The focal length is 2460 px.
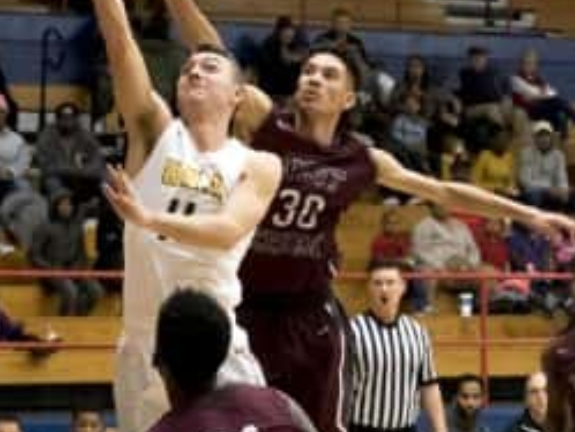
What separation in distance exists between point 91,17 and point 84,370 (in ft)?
19.4

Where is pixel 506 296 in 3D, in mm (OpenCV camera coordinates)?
(1792, 661, 20033)

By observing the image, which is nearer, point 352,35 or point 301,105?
point 301,105

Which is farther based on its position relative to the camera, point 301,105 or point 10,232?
point 10,232

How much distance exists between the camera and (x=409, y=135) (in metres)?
21.7

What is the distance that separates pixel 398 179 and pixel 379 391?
214 inches

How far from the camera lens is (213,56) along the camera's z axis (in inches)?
304

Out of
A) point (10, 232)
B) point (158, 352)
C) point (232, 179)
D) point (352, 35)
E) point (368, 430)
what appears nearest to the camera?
point (158, 352)

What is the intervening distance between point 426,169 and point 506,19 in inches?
216

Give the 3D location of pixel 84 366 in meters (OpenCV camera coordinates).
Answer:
(-1.49, 1.10, 18.12)

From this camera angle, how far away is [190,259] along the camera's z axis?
7553mm

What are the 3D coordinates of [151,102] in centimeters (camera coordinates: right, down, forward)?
(-42, -35, 769)

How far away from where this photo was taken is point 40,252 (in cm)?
1889

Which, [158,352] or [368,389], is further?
[368,389]

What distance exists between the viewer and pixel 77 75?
22828 millimetres

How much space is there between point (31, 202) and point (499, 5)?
9.13 meters

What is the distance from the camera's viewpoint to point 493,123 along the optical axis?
73.7 feet

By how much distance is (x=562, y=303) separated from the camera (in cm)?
2006

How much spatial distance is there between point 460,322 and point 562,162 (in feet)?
10.7

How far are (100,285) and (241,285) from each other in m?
10.8

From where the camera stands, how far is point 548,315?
20065 mm

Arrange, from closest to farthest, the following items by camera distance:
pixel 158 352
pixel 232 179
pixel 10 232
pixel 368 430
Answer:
pixel 158 352 < pixel 232 179 < pixel 368 430 < pixel 10 232

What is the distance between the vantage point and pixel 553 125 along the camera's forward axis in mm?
23516
